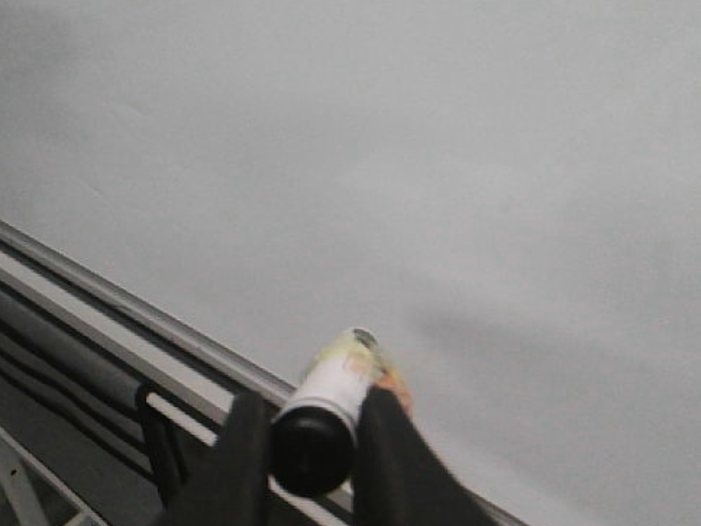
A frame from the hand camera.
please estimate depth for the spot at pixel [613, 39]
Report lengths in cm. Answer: 20.3
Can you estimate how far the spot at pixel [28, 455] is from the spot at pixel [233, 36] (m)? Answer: 0.785
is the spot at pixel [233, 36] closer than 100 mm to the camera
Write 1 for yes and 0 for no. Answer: 0
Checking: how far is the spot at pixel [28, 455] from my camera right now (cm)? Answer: 89.8
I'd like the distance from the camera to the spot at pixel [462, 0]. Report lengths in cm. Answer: 22.3
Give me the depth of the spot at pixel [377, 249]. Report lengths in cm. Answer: 29.9
